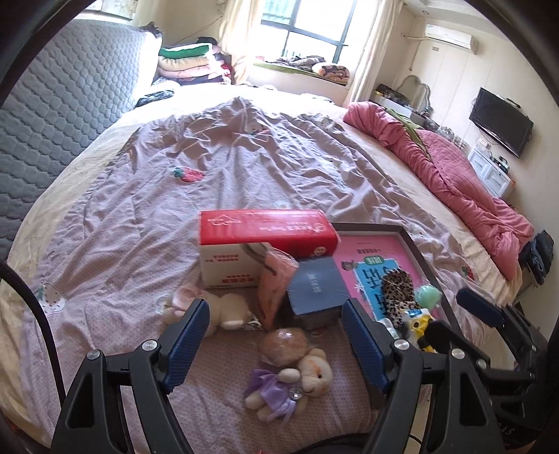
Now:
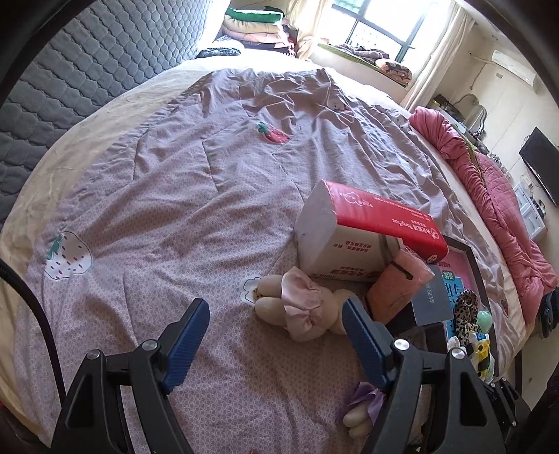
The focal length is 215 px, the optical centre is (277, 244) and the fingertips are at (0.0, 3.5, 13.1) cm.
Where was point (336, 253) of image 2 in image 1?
[215, 266]
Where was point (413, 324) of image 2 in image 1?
[293, 314]
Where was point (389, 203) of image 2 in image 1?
[262, 214]
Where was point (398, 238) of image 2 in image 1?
[264, 242]
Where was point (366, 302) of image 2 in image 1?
[257, 302]
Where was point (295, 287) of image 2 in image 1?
[185, 297]
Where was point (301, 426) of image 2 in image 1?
[213, 408]
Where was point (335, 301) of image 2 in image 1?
[219, 304]
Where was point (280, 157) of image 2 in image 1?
[192, 195]
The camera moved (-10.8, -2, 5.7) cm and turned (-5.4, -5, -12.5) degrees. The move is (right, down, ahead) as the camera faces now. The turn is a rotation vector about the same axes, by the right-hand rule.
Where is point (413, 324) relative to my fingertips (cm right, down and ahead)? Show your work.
Same point in image 1: (293, 314)
Lens distortion: too large to triangulate
Estimated depth ≈ 16.4 cm
Right of the camera ≈ 13.0 cm
Down from the camera ≈ 7.7 cm
Offset = (right, down, depth) − fingertips = (13.0, 7.7, 16.4) − (0.0, 3.5, 13.1) = (13.0, 4.2, 3.3) cm
Would closing now pinch that exact spot? no
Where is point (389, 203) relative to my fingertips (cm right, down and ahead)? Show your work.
Same point in image 1: (262, 214)
Lens distortion: too large to triangulate
Estimated depth ≈ 21.3 cm
Right of the camera ≈ 12.5 cm
Down from the camera ≈ -4.5 cm
Offset = (right, down, depth) − fingertips = (12.5, -4.5, 21.3) − (0.0, 3.5, 13.1) = (12.5, -8.0, 8.2) cm
Would closing now pinch that exact spot? no
